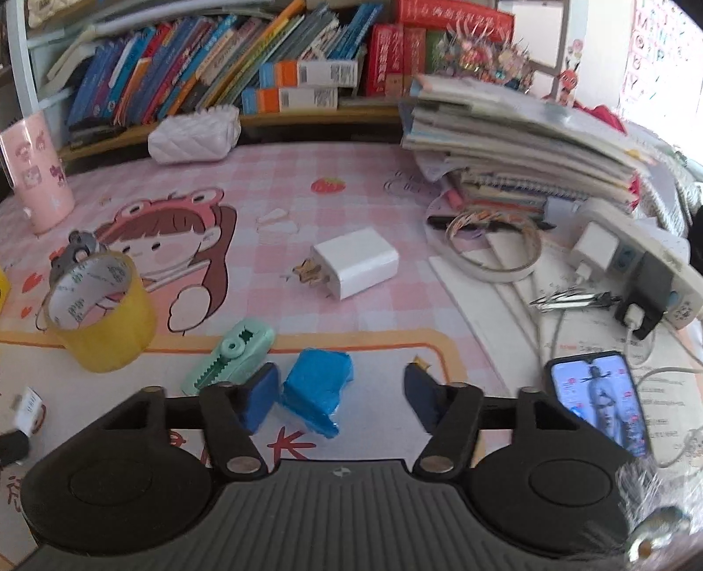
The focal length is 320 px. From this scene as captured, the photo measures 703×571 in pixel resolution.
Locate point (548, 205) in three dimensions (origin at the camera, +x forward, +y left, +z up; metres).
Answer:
(0.301, -0.233, 0.095)

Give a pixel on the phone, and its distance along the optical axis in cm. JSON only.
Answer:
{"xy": [600, 402], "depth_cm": 15.4}

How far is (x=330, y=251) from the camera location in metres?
0.236

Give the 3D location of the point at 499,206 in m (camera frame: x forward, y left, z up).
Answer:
(0.308, -0.169, 0.089)

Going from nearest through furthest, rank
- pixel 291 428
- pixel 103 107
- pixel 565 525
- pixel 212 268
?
1. pixel 565 525
2. pixel 291 428
3. pixel 212 268
4. pixel 103 107

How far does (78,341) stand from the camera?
166mm

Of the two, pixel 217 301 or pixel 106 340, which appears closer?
pixel 106 340

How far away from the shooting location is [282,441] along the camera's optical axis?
16.7 centimetres

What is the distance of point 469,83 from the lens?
0.310 m

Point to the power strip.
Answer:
(637, 259)

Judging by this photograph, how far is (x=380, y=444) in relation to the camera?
166 mm

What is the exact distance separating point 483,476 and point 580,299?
0.785 feet

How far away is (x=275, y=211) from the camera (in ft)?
1.066

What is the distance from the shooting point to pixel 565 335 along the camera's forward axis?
0.666 feet

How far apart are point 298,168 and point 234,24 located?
31.0 cm

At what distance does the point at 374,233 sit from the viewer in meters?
0.252

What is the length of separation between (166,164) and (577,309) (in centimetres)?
55.0

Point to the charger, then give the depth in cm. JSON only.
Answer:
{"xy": [358, 261], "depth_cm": 23.0}

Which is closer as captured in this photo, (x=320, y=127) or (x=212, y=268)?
(x=212, y=268)

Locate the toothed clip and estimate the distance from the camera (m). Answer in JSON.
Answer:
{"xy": [231, 358], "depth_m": 0.184}

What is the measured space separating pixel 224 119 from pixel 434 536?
48.1cm

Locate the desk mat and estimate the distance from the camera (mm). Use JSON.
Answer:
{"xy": [352, 175], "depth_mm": 381}

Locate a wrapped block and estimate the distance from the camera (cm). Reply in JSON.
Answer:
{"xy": [317, 391], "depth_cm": 16.1}
